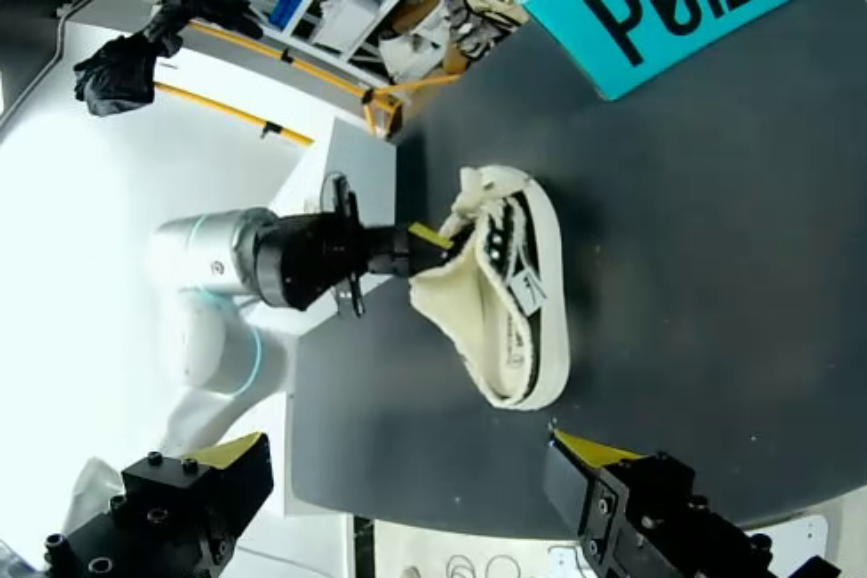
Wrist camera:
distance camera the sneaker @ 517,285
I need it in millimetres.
Roughly 297 millimetres.

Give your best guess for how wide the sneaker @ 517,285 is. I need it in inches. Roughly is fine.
I'd say 5 inches.

